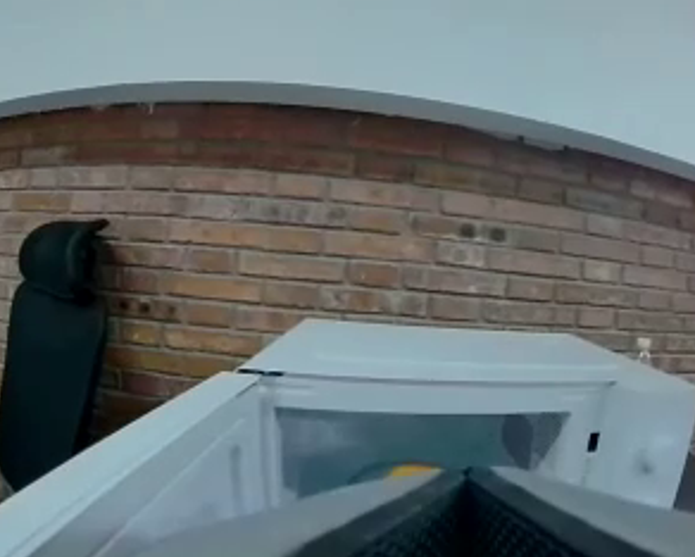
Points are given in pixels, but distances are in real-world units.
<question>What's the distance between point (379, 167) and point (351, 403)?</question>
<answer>That's roughly 60.5 centimetres.</answer>
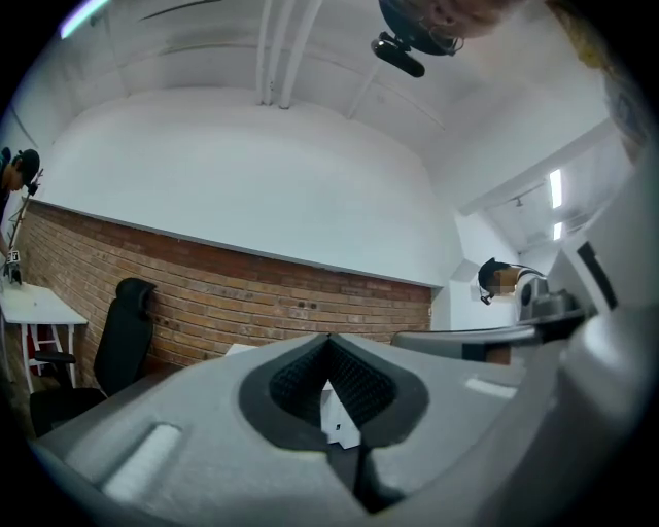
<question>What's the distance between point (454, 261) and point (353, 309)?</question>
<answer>That's roughly 94.8 centimetres.</answer>
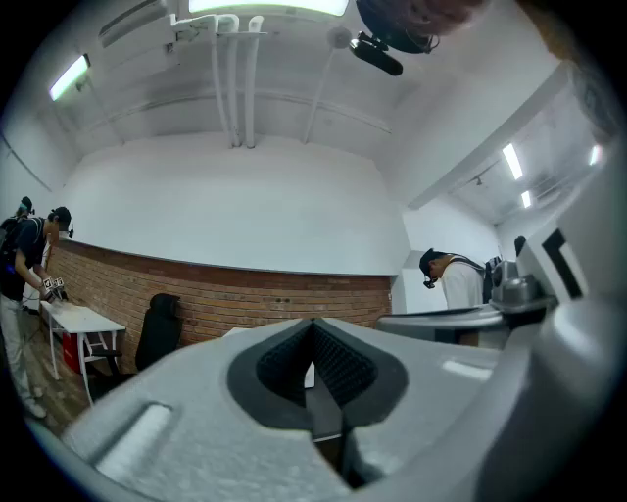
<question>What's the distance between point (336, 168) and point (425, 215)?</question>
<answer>That's roughly 122.2 centimetres.</answer>
